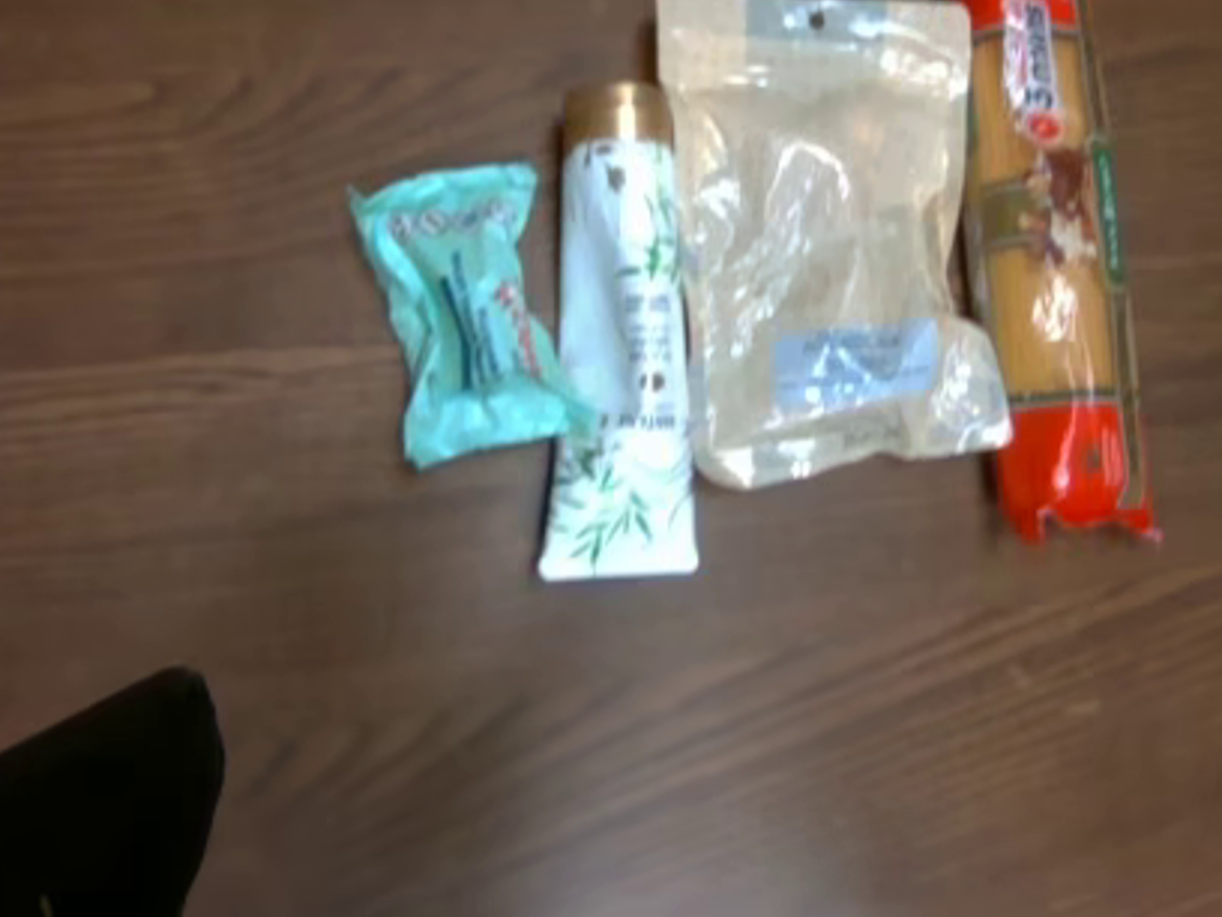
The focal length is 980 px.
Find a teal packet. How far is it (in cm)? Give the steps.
Position in the image: (441, 226)
Opposite edges: (437, 171), (501, 445)
Apparent size = sqrt((501 - 437)^2 + (445 - 171)^2) = 281 px
Physical size: about 12.2 cm
Distance = focal length * physical size / apparent size = 980 * 12.2 / 281 = 42.5 cm
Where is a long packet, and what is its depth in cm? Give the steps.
Position in the image: (1040, 196)
Opposite edges: (966, 232), (1114, 215)
Apparent size = sqrt((1114 - 966)^2 + (232 - 215)^2) = 149 px
Physical size: about 7.1 cm
Distance = focal length * physical size / apparent size = 980 * 7.1 / 149 = 46.7 cm
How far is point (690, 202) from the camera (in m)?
0.44
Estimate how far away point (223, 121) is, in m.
0.42
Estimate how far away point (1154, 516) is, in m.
0.50
